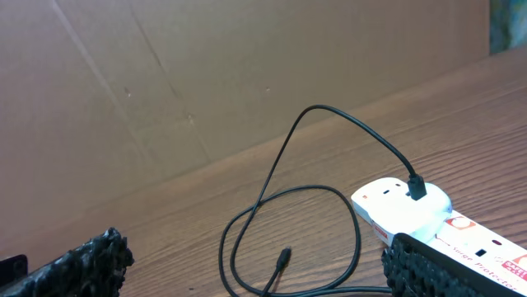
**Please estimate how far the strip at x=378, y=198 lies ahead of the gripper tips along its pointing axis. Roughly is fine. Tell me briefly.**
18 cm or so.

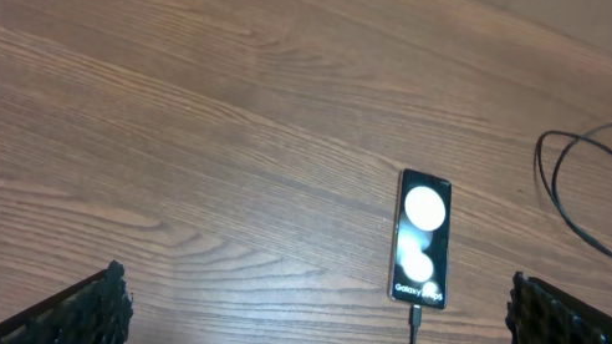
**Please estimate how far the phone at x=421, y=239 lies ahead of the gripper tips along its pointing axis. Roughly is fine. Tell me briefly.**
32 cm or so.

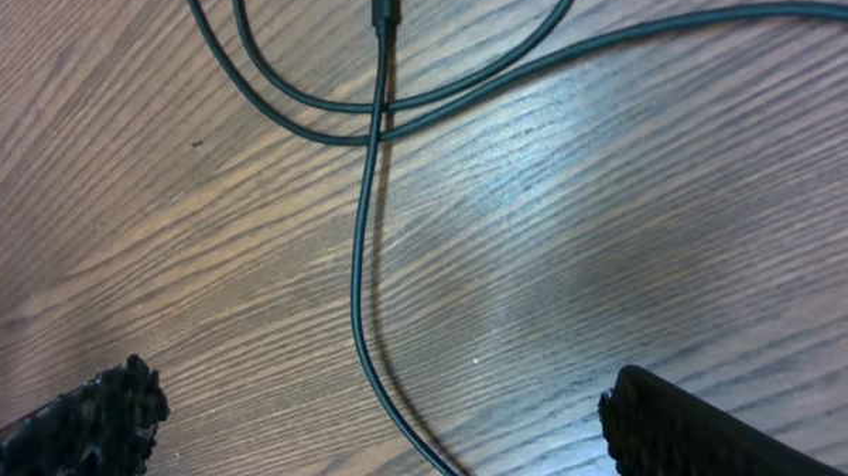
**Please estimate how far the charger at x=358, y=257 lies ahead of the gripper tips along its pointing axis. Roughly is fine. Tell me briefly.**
12 cm or so.

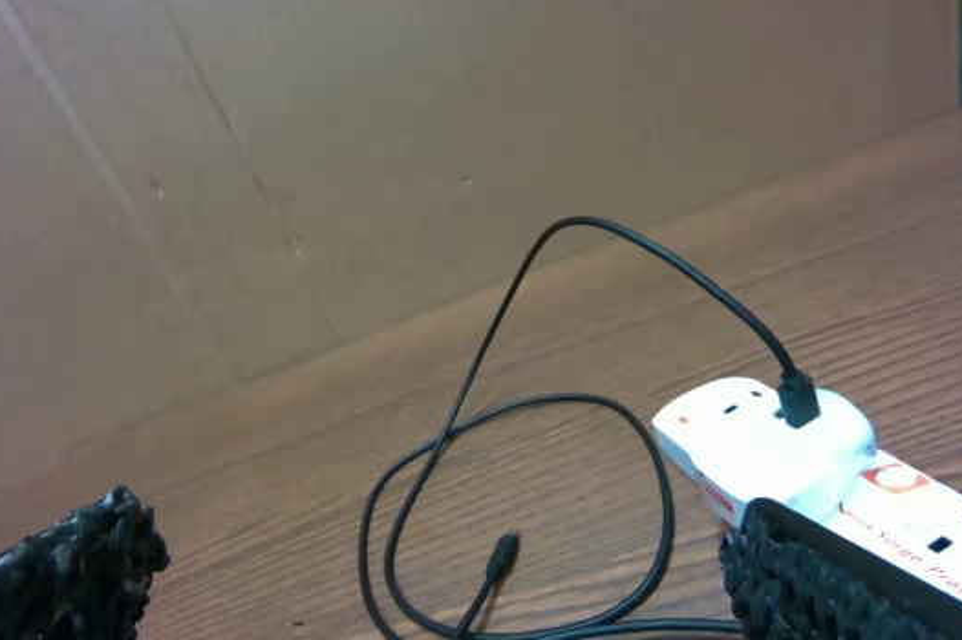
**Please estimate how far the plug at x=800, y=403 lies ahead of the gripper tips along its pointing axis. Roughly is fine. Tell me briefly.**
13 cm or so.

